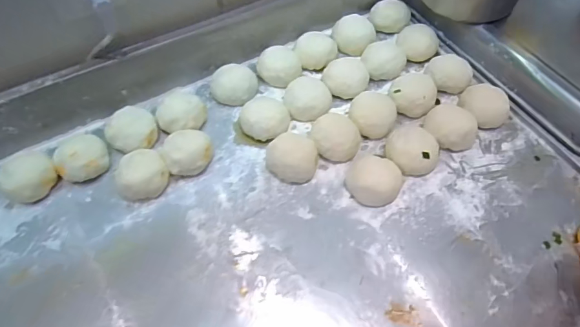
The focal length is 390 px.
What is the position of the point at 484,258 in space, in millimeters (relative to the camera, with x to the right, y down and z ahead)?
(258, 126, 511)

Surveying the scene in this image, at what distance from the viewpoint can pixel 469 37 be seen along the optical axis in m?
0.670

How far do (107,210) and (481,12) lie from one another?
67.5 centimetres

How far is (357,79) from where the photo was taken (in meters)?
0.632

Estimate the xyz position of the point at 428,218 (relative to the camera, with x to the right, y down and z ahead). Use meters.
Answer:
(0.193, 0.077, 0.536)

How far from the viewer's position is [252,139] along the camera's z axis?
600 mm

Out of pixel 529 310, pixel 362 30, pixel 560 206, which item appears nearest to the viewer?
pixel 529 310

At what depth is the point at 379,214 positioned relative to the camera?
540 mm

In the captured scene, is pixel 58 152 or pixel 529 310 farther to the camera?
pixel 58 152

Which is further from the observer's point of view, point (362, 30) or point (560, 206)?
point (362, 30)

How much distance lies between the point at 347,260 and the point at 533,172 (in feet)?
1.025

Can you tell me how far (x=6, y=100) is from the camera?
513 mm

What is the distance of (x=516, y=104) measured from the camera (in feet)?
2.047

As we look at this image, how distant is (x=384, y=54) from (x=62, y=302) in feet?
1.946

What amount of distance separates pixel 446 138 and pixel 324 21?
1.042ft

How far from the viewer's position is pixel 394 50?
644 millimetres

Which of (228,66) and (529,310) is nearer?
(529,310)

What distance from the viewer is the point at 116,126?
557 millimetres

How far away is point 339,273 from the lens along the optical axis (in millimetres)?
502

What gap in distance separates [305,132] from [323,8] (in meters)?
0.254

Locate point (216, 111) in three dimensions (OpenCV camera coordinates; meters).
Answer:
(-0.119, -0.084, 0.622)

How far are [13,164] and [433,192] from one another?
59.8 cm

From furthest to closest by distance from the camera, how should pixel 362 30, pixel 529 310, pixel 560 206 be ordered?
pixel 362 30
pixel 560 206
pixel 529 310
